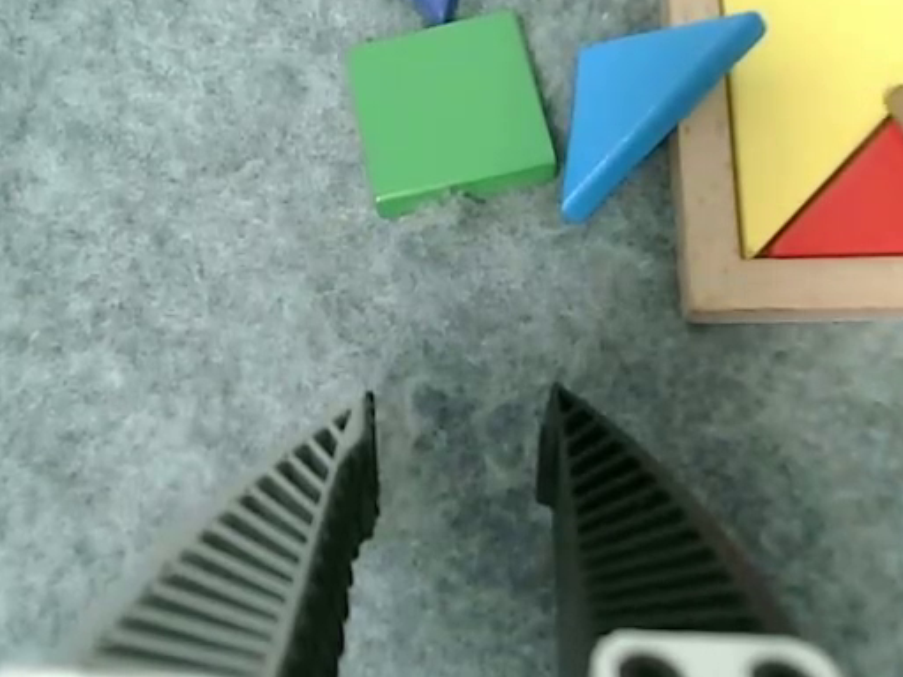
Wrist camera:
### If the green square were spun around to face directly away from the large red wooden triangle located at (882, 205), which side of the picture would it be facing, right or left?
Left.

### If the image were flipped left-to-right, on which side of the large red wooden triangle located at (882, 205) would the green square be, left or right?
Right.

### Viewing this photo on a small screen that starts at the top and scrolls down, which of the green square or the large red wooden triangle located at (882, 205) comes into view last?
The large red wooden triangle.

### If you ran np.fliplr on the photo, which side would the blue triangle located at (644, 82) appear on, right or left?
Left.

